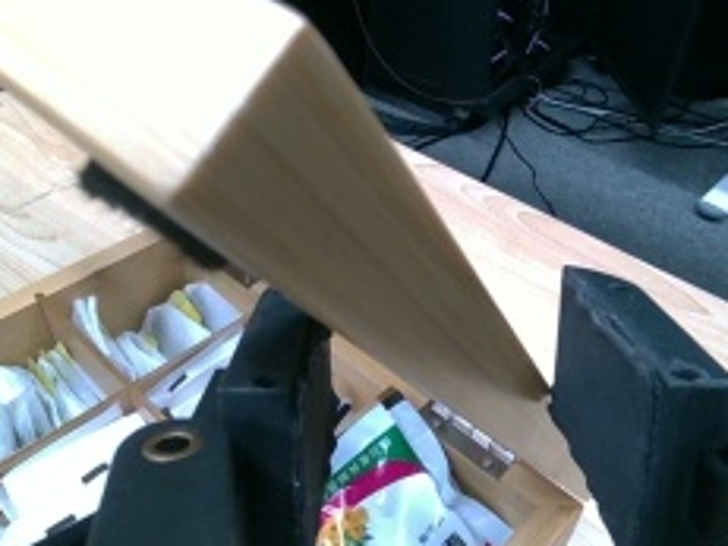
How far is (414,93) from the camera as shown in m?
1.725

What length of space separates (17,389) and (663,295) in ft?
1.168

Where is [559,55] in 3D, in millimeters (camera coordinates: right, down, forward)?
(577, -640, 1995)

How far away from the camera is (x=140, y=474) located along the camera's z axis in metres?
0.064

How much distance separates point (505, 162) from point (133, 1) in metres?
1.765

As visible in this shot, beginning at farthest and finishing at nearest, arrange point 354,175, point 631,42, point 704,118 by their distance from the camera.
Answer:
point 704,118 → point 631,42 → point 354,175

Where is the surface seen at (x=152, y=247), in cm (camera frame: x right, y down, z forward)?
(-9.9, -1.2, 32.6)

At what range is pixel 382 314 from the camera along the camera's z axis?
0.068m

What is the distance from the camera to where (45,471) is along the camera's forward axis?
0.238 meters

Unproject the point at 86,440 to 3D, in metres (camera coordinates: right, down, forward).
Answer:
(-0.099, 0.060, 0.249)

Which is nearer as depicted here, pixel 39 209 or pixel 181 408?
pixel 181 408

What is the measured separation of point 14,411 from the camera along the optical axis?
267 millimetres

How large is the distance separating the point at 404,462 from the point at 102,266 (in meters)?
0.162

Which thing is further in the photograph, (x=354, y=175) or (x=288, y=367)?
(x=288, y=367)

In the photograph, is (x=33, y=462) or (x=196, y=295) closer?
(x=33, y=462)

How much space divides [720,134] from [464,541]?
1960mm

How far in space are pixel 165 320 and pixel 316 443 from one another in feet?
0.853

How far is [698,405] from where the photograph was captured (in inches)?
2.71

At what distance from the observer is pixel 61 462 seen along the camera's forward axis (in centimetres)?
24.1

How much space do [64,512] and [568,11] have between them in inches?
82.14

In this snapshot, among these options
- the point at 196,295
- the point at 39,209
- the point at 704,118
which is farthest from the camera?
the point at 704,118

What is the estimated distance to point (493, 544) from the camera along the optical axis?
0.789 feet

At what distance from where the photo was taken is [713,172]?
175.2 cm
